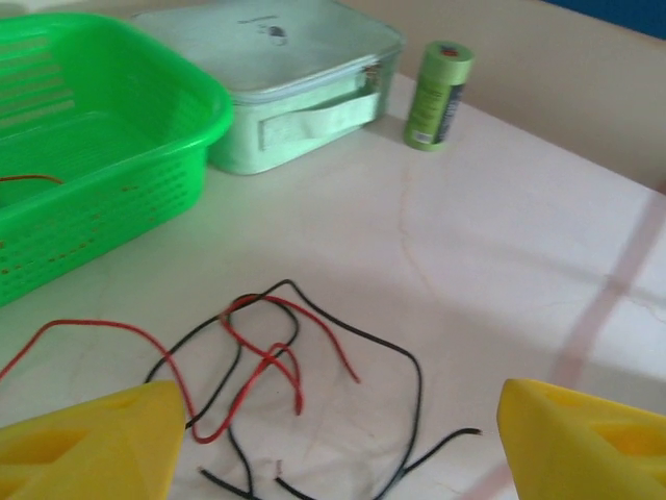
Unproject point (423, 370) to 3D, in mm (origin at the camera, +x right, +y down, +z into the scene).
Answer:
(65, 87, 295)

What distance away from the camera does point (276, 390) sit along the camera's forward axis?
275 mm

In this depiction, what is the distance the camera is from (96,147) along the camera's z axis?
1.364ft

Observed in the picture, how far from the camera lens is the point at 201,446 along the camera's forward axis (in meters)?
0.25

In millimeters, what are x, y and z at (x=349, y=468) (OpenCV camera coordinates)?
(9, 133, 248)

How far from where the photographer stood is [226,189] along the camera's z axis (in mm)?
402

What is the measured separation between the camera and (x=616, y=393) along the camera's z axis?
11.74 inches

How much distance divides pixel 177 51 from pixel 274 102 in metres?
0.11

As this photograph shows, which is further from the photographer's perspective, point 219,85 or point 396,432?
point 219,85

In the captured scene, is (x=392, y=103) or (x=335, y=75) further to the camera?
(x=392, y=103)

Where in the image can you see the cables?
(282, 359)

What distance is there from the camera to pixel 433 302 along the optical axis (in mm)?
336

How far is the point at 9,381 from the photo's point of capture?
26.1cm

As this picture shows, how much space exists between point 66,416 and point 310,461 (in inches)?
7.98

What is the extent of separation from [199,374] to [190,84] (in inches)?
9.55

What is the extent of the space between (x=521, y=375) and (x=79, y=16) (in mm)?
518

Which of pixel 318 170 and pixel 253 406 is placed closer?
pixel 253 406

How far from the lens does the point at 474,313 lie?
33.3 centimetres
